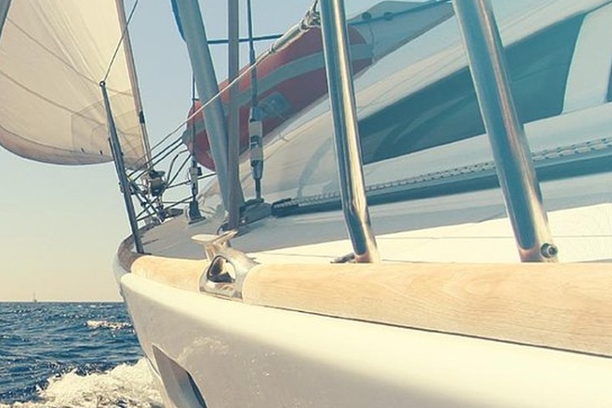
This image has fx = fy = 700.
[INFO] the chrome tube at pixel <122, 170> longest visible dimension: 0.6 m.
